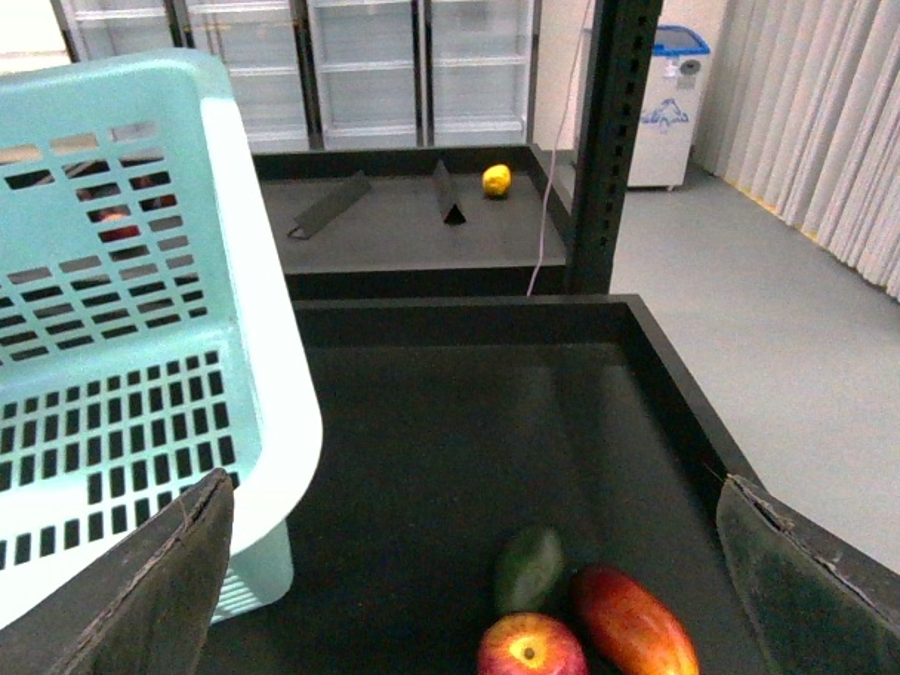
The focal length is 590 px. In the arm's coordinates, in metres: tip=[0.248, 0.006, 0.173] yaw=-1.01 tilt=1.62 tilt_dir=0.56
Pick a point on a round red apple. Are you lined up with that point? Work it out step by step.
Round red apple: at (533, 666)
Where the gripper would land if lowered vertically: below the picture
Offset right in the picture ≈ 0.056 m
Offset up in the picture ≈ 0.191 m
Picture right, in the arm's axes = (cos(yaw), sin(yaw)) = (cos(-1.01), sin(-1.01)) = (0.532, -0.847)
Picture up, in the arm's axes = (-sin(yaw), cos(yaw)) = (0.847, 0.532)
Move = offset right × picture right + offset up × picture up = 0.056 × (0.532, -0.847) + 0.191 × (0.847, 0.532) = (0.192, 0.054) m
Goal = tip + move = (0.248, 0.006) + (0.192, 0.054) = (0.440, 0.060) m
Distance to move = √(0.192² + 0.054²) = 0.199 m
Lined up (within 0.02 m)? 0.199 ≥ 0.02, so no
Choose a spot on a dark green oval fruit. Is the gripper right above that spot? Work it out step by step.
Dark green oval fruit: at (530, 563)
Where the gripper would land if lowered vertically: below the picture
Offset right in the picture ≈ 0.070 m
Offset up in the picture ≈ 0.294 m
Picture right, in the arm's axes = (cos(yaw), sin(yaw)) = (cos(-1.01), sin(-1.01)) = (0.532, -0.847)
Picture up, in the arm's axes = (-sin(yaw), cos(yaw)) = (0.847, 0.532)
Move = offset right × picture right + offset up × picture up = 0.070 × (0.532, -0.847) + 0.294 × (0.847, 0.532) = (0.286, 0.097) m
Goal = tip + move = (0.248, 0.006) + (0.286, 0.097) = (0.534, 0.103) m
Distance to move = √(0.286² + 0.097²) = 0.302 m
Lined up (within 0.02 m)? 0.302 ≥ 0.02, so no
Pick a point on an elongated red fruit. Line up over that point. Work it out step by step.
Elongated red fruit: at (631, 628)
Where the gripper would land if lowered vertically: below the picture
Offset right in the picture ≈ 0.138 m
Offset up in the picture ≈ 0.229 m
Picture right, in the arm's axes = (cos(yaw), sin(yaw)) = (cos(-1.01), sin(-1.01)) = (0.532, -0.847)
Picture up, in the arm's axes = (-sin(yaw), cos(yaw)) = (0.847, 0.532)
Move = offset right × picture right + offset up × picture up = 0.138 × (0.532, -0.847) + 0.229 × (0.847, 0.532) = (0.267, 0.005) m
Goal = tip + move = (0.248, 0.006) + (0.267, 0.005) = (0.515, 0.011) m
Distance to move = √(0.267² + 0.005²) = 0.267 m
Lined up before the move (within 0.02 m)? 0.267 ≥ 0.02, so no
